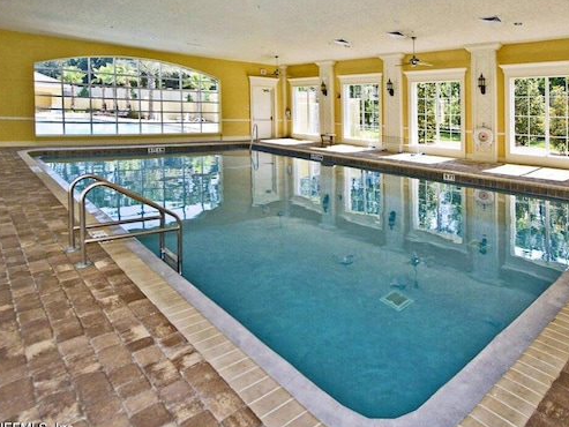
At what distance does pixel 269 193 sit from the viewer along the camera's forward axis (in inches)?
330

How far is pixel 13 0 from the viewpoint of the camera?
8.37 metres

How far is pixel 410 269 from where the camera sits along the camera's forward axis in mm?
4510

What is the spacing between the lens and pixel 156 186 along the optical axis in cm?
888

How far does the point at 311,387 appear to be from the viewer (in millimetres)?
2155

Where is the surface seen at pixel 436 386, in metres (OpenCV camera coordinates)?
(0.96, 1.08, 2.68)

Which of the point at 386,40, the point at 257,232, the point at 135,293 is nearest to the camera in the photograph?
the point at 135,293

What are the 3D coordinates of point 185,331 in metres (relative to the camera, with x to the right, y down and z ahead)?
(-0.57, 0.68, 2.55)

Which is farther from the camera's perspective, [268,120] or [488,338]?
[268,120]

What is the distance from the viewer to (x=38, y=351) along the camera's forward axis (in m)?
2.35

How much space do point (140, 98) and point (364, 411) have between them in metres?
14.2

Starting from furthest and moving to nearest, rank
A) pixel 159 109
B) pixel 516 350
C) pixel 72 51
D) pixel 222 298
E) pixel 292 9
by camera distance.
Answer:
pixel 159 109, pixel 72 51, pixel 292 9, pixel 222 298, pixel 516 350

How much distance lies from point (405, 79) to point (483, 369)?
37.6 feet

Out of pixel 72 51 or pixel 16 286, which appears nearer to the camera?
pixel 16 286

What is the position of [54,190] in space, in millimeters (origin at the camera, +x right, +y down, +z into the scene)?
(-3286, -328, 6472)

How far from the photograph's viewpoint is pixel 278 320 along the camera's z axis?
3.57 meters

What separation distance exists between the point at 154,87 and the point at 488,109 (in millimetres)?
10608

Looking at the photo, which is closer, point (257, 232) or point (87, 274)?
point (87, 274)

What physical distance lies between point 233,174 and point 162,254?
19.5 feet

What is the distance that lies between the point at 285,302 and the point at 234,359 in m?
1.60

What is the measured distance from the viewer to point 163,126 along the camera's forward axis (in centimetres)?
1536

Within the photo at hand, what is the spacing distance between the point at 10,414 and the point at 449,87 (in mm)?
11981

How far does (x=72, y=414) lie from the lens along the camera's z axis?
187 cm
